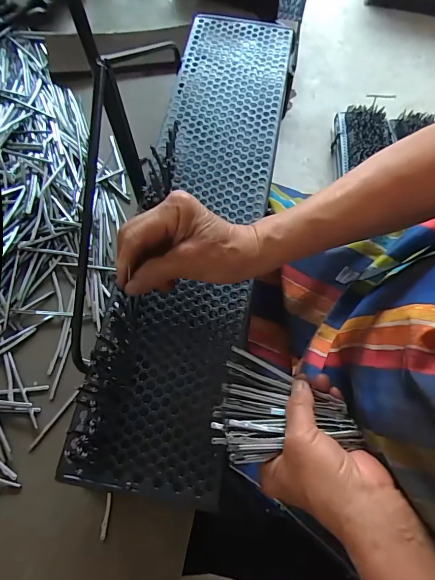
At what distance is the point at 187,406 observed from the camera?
34.5 cm

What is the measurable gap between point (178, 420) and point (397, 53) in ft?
4.96

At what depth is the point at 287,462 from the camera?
0.28 metres

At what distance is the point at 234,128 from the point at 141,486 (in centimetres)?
40.3

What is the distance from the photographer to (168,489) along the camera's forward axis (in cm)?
32.0

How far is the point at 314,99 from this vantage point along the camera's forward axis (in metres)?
1.29

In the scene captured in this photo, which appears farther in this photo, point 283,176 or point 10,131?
point 283,176

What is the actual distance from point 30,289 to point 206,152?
27.8 centimetres

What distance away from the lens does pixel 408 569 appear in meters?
0.23

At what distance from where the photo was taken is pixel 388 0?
1.42 meters

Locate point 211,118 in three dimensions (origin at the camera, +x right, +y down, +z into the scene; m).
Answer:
(-0.007, -0.214, 0.476)

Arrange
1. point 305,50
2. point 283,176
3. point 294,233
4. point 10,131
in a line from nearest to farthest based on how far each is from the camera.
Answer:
1. point 294,233
2. point 10,131
3. point 283,176
4. point 305,50

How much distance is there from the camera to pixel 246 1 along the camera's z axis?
66.7cm

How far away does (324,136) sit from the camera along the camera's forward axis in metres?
1.22

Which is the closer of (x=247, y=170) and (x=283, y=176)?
(x=247, y=170)

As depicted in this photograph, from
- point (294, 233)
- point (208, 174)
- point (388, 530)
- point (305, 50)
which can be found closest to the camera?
point (388, 530)

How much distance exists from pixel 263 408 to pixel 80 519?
8.90 inches

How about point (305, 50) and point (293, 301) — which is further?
point (305, 50)

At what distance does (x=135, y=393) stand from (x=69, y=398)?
12.3cm

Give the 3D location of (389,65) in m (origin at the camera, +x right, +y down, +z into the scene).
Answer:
(0.588, -0.767, 1.300)

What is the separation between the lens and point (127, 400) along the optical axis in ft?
1.14

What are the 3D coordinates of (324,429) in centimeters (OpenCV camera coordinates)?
(8.6, 11.2, 30.5)

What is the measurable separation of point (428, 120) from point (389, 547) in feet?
3.99
